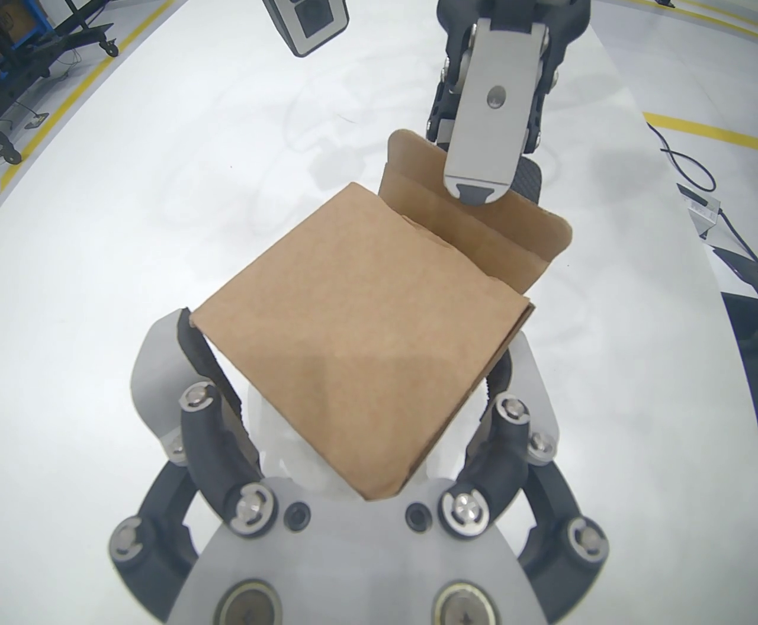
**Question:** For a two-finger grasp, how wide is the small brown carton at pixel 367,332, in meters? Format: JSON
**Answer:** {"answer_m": 0.099}

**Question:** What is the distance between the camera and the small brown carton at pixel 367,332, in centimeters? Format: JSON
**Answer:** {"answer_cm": 8.8}

